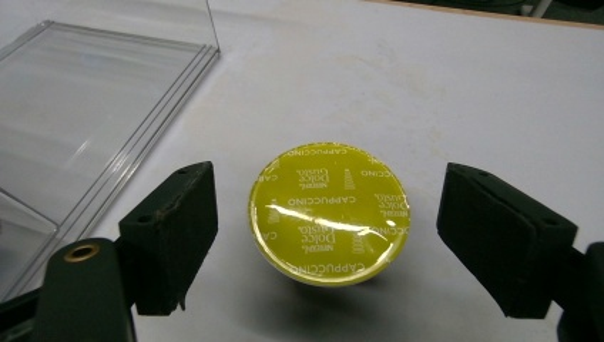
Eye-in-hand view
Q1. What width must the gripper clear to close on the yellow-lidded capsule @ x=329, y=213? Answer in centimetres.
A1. About 5.2 cm

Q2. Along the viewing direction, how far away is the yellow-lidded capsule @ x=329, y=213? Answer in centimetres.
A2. About 10.0 cm

